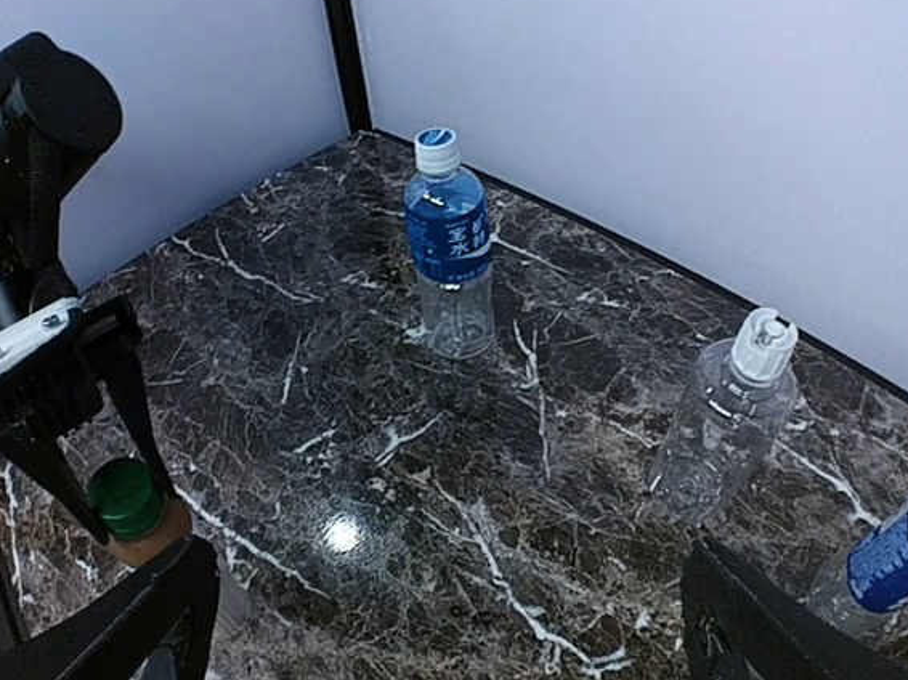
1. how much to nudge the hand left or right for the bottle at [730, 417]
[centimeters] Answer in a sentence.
Measured sideways from the fingers, the position of the bottle at [730, 417] is 15.8 cm right.
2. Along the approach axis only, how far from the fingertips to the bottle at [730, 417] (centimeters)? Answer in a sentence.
The fingertips would draw even with the bottle at [730, 417] after a forward move of 15.8 cm.
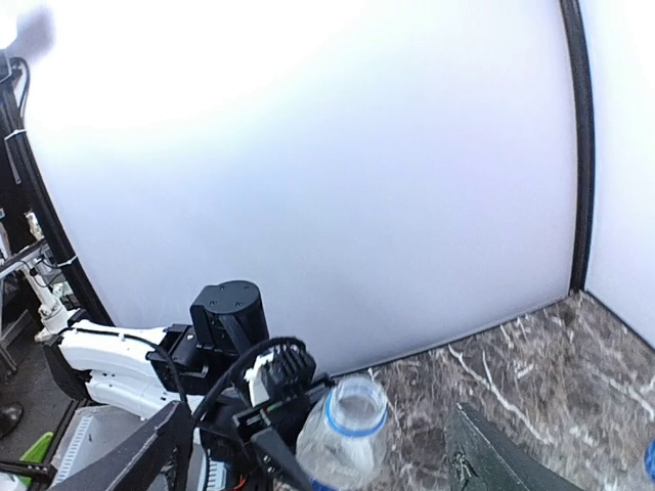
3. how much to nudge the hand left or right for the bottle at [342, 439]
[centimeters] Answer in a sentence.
Measured sideways from the fingers, the position of the bottle at [342, 439] is 1.2 cm right.
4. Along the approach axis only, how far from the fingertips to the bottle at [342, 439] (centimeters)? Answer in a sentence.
The fingertips would draw even with the bottle at [342, 439] after a forward move of 4.0 cm.
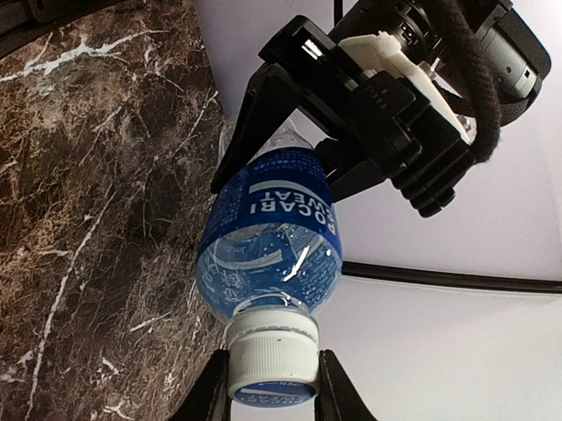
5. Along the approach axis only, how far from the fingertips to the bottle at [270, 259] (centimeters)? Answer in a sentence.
The fingertips would draw even with the bottle at [270, 259] after a forward move of 2.2 cm.
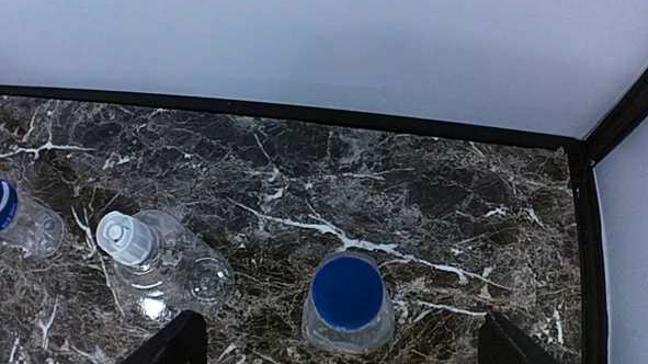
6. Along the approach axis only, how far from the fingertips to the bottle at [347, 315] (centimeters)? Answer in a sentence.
The fingertips would draw even with the bottle at [347, 315] after a forward move of 4.1 cm.
